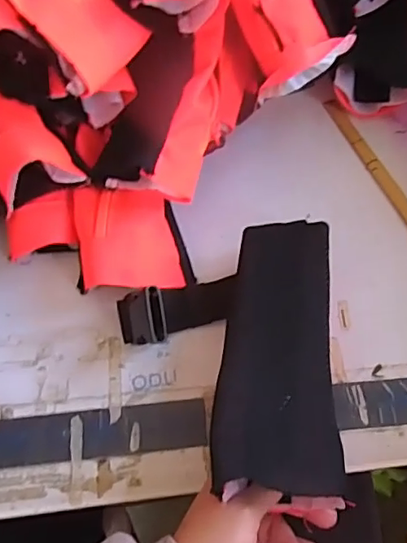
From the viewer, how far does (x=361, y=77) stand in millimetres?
567

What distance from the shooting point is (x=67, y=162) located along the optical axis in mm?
485

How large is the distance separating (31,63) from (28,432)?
307 millimetres

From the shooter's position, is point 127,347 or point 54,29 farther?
point 127,347

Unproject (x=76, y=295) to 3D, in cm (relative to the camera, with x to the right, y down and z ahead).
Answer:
(-11.4, 2.1, 50.5)

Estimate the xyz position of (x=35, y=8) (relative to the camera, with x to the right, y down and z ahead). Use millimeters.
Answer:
(-125, -198, 411)

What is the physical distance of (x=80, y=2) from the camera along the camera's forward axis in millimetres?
425

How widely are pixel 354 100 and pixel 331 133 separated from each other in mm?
45

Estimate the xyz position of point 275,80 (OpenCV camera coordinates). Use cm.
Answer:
(6.6, -17.4, 47.9)

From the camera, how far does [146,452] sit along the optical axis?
44.8cm

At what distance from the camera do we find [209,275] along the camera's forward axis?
50.5cm

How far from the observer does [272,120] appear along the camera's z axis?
0.58 metres

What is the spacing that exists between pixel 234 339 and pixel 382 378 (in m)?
0.14

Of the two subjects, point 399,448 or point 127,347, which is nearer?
point 399,448

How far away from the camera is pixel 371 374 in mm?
461

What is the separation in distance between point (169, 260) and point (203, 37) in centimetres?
20.4

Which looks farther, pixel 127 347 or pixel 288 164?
pixel 288 164

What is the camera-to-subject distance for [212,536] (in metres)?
0.36

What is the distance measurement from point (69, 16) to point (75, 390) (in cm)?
30.2

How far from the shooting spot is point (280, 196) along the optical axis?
550 millimetres

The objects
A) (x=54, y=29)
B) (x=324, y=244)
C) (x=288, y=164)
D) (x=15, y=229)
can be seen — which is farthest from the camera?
(x=288, y=164)

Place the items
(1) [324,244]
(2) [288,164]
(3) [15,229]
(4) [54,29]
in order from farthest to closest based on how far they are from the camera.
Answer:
(2) [288,164]
(3) [15,229]
(1) [324,244]
(4) [54,29]

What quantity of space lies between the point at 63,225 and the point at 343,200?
0.895ft
